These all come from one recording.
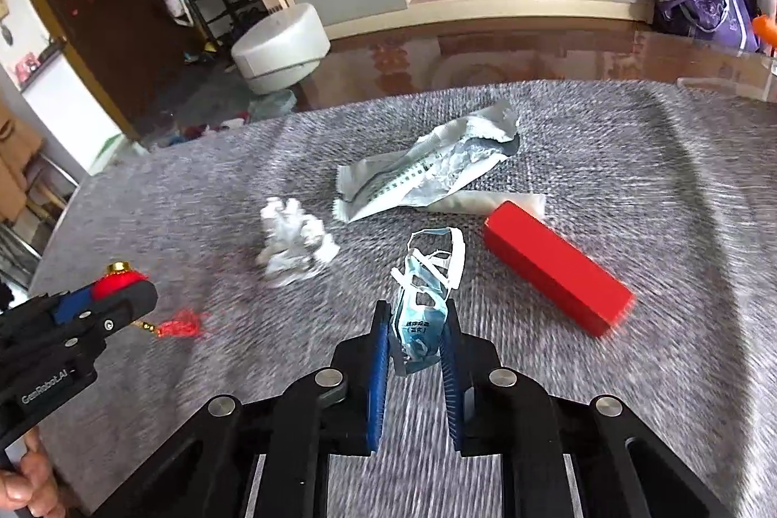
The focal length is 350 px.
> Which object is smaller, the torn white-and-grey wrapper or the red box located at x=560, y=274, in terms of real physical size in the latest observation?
the red box
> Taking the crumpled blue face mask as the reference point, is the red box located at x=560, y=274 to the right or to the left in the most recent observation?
right
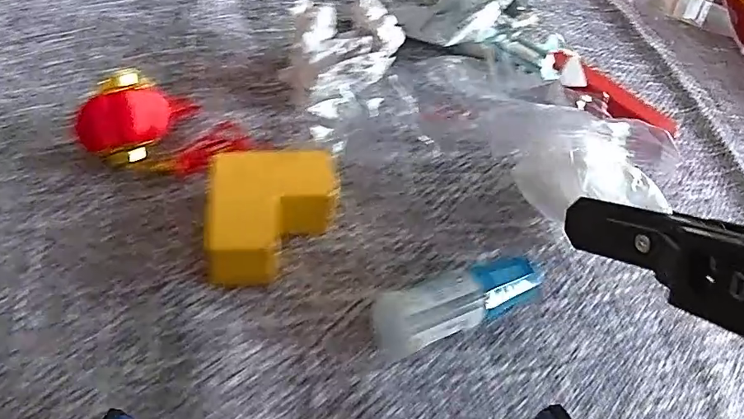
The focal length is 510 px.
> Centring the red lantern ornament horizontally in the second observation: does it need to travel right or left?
right
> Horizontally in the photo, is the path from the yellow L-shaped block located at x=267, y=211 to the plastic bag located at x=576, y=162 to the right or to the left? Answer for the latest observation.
right
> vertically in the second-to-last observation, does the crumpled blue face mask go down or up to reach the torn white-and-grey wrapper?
up
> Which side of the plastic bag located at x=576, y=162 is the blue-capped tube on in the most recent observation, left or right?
left
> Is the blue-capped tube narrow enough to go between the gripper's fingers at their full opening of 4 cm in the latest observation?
yes
